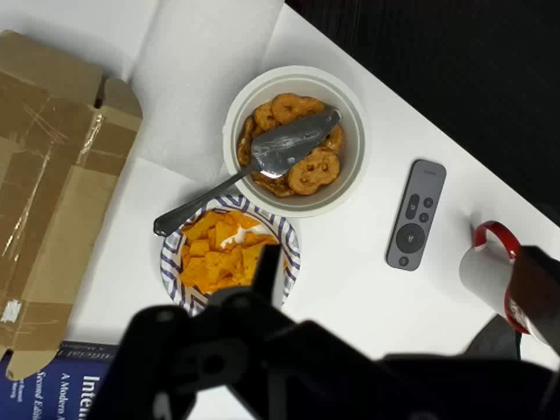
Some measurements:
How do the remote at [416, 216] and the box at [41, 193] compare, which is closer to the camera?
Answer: The box.
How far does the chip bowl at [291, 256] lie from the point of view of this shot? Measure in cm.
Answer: 51.6 cm.
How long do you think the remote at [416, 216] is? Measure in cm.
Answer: 14.7 cm.
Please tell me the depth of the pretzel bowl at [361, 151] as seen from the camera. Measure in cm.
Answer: 49.4 cm.
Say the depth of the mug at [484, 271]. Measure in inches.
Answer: 21.1 in.
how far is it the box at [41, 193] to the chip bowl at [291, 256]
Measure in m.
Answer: 0.265 m.
